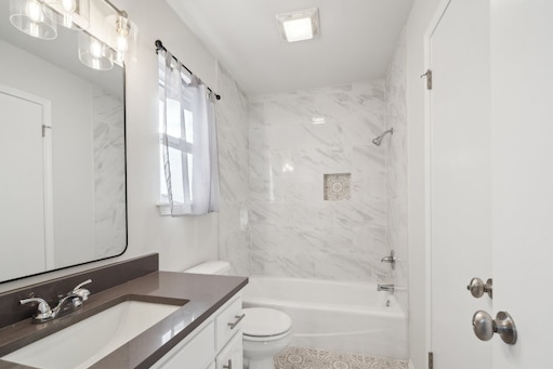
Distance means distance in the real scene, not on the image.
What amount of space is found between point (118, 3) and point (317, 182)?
2301 millimetres

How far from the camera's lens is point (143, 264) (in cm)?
138

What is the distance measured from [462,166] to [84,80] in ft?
5.33

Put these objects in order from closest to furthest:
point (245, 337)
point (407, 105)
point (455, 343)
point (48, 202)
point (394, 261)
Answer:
1. point (48, 202)
2. point (455, 343)
3. point (245, 337)
4. point (407, 105)
5. point (394, 261)

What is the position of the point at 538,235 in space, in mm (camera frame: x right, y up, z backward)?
(448, -89, -467)

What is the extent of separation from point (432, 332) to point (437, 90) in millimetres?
1275

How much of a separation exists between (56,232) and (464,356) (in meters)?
1.68

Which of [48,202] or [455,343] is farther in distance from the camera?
[455,343]

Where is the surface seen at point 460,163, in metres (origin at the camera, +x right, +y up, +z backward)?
(0.76, 0.08, -1.14)

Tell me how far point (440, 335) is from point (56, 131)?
6.34 feet

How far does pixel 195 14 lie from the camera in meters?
1.90

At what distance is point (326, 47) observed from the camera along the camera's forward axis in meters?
2.32

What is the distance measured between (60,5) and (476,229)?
1.80 meters

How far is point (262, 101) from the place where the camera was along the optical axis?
10.8 ft

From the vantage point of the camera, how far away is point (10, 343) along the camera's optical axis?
69 cm

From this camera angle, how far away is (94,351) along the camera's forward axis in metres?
0.89

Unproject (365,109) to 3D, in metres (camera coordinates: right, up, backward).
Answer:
(0.96, 0.80, -2.98)

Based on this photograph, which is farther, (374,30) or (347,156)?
(347,156)

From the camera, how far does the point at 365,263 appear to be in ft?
9.44

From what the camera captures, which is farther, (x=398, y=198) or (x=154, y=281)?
(x=398, y=198)

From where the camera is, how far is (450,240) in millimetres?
1219

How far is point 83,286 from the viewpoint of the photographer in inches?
41.8

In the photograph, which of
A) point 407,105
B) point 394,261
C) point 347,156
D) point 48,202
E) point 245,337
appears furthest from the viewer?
point 347,156
